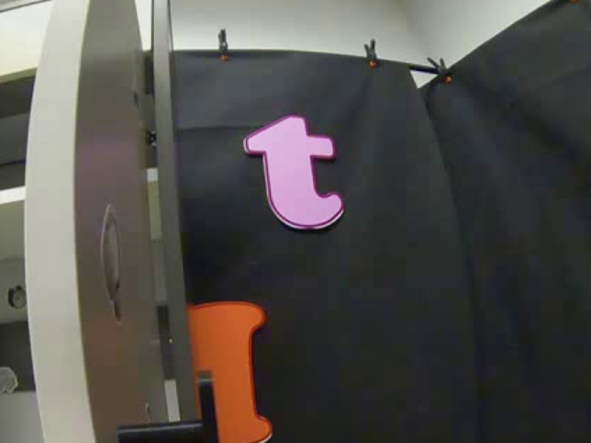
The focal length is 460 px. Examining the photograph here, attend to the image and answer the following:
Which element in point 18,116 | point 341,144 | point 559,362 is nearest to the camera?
point 18,116

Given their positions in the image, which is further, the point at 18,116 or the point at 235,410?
the point at 235,410

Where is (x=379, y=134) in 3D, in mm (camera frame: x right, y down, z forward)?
(78, -94, 408)

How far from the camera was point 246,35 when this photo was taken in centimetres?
57.5

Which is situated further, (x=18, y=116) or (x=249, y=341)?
(x=249, y=341)

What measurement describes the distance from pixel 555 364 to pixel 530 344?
31 millimetres

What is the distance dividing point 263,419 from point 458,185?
0.293 metres

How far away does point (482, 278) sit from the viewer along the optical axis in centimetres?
36.9

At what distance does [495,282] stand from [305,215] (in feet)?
0.571

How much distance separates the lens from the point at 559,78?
0.295 metres

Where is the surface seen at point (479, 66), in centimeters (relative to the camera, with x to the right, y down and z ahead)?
(17.9, -18.3, 39.0)

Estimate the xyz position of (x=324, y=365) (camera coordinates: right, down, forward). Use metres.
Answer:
(0.024, 0.123, 0.325)

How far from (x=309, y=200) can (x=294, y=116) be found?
9.1 centimetres

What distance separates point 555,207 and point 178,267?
29.8 centimetres

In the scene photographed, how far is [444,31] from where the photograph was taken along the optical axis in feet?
2.259

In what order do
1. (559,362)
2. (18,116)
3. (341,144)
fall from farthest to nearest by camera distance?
(341,144), (559,362), (18,116)

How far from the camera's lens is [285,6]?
64.5cm

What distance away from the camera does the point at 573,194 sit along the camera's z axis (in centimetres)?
29.3

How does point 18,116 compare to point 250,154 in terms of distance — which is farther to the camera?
point 250,154

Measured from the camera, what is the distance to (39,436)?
193 millimetres

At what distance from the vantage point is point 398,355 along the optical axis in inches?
13.45

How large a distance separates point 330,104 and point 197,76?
12.1 centimetres

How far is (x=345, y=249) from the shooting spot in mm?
360
